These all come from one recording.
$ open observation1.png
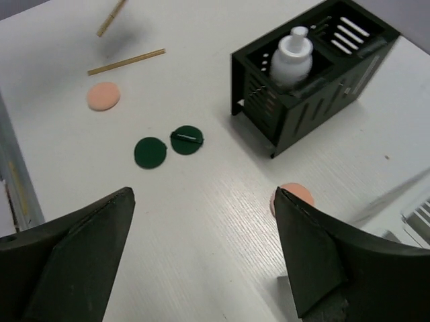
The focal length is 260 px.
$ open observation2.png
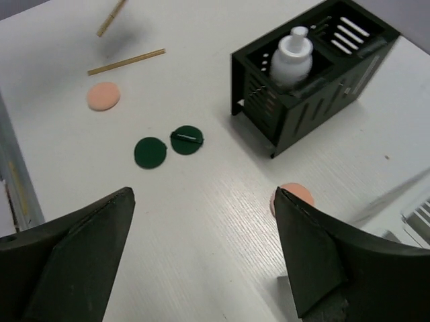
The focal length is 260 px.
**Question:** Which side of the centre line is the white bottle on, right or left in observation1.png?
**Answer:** right

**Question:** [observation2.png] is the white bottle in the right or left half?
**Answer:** right

